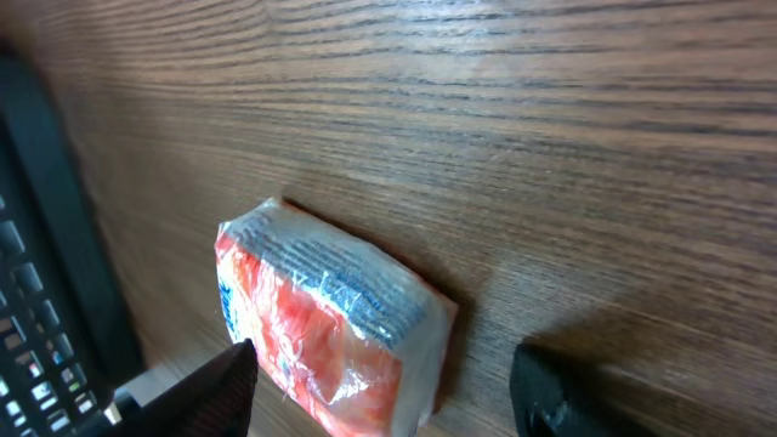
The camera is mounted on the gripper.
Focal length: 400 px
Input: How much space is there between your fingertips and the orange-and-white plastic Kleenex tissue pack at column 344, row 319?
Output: about 0.014 m
